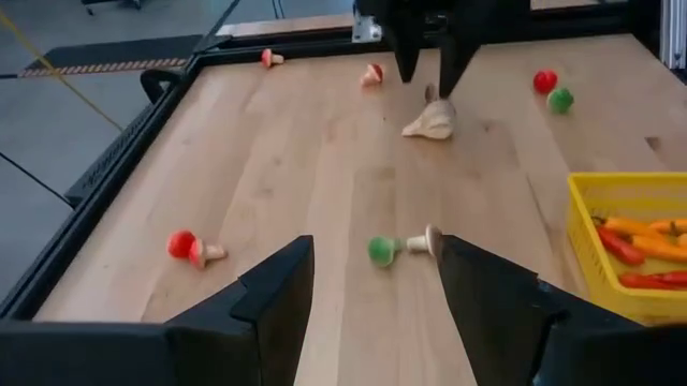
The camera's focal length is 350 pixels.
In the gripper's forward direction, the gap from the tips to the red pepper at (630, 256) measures 15.6cm.
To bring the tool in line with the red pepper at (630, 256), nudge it right.
